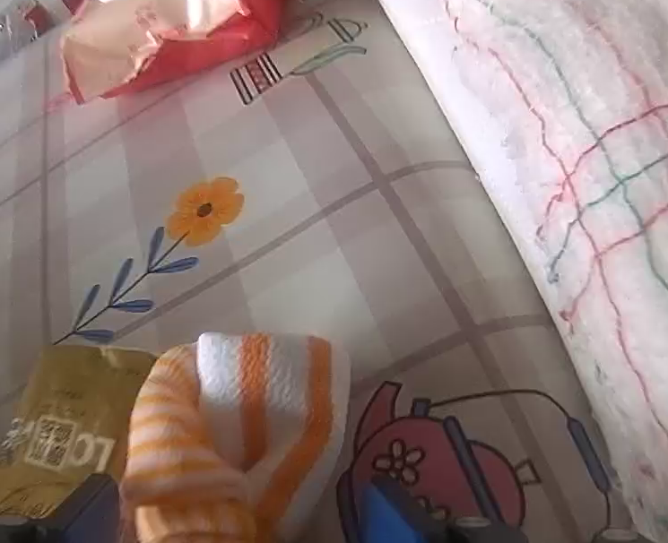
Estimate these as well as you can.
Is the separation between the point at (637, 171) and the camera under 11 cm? Nope
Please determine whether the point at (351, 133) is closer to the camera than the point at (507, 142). Nope
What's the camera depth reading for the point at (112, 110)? 37.4 cm
